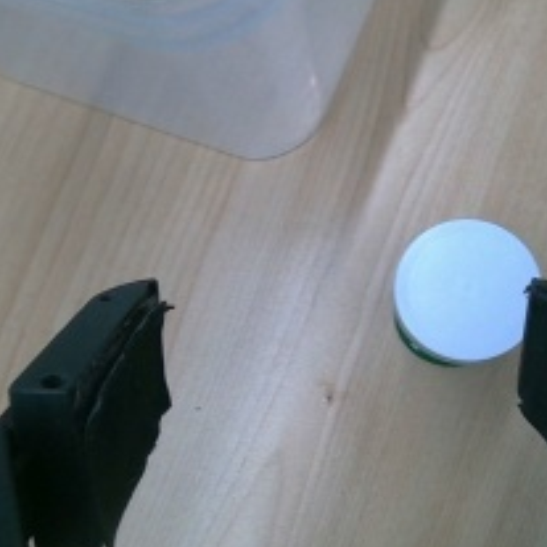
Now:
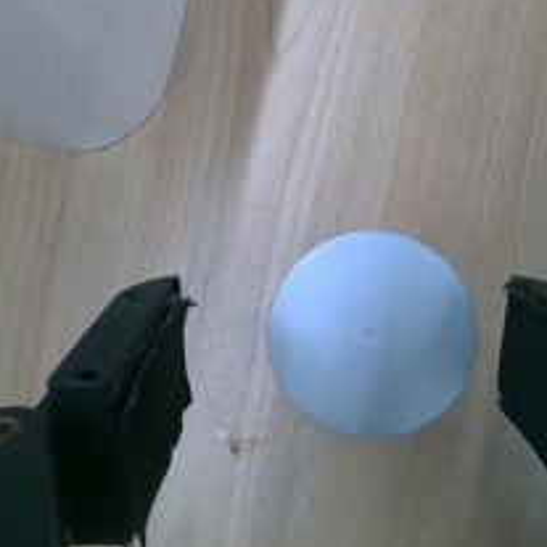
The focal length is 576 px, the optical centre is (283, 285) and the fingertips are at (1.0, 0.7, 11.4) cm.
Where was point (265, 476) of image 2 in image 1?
[349, 423]
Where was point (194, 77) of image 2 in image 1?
[342, 119]
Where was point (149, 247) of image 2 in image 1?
[287, 237]
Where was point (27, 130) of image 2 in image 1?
[212, 136]
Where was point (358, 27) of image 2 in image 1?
[469, 100]
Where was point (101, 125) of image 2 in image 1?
[267, 143]
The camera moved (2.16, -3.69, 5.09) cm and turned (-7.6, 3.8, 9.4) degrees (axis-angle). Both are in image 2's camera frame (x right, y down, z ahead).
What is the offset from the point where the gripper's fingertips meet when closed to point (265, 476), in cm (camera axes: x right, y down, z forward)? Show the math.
In image 1: (349, 423)
Lens distortion: small
Corrected for the turn = (349, 423) rotated by (7.6, -3.8, -9.4) degrees = (325, 335)
Parallax in y = 335 - 476 = -141 px
Pixels from centre = 335 - 285 = 50 px
Depth = (focal length * move down - pixels from centre * move ahead) / parallax = (576 * (-3.69) - 50 * 5.09) / (-141) = (-2125.44 - 254.5) / (-141) = -2379.94 / (-141) = 16.9 cm
Right of the camera = (x - centre x) * depth / focal length = (265 - 283) * 16.9 / 576 = -0.5 cm
Down from the camera = (y - centre y) * depth / focal length = (476 - 285) * 16.9 / 576 = 5.6 cm
Offset = (right, down, depth) - fingertips = (-0.5, 5.6, 16.9) - (1.0, 0.7, 11.4) = (-1.5, 4.9, 5.5) cm
Between the fingers? no
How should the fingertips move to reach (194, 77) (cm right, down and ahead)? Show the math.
In image 1: (342, 119)
Lens distortion: small
Corrected for the turn = (342, 119) rotated by (7.6, -3.8, -9.4) degrees = (270, 29)
Parallax in x = 270 - 194 = 76 px
Pixels from centre = 270 - 283 = -13 px
Depth = (focal length * move right - pixels from centre * move ahead) / parallax = (576 * 2.16 - (-13) * 5.09) / 76 = (1244.16 - (-66.17)) / 76 = 1310.33 / 76 = 17.2 cm
Right of the camera = (x - centre x) * depth / focal length = (194 - 283) * 17.2 / 576 = -2.7 cm
Down from the camera = (y - centre y) * depth / focal length = (77 - 285) * 17.2 / 576 = -6.2 cm
Offset = (right, down, depth) - fingertips = (-2.7, -6.2, 17.2) - (1.0, 0.7, 11.4) = (-3.7, -6.9, 5.8) cm
Between the fingers? no
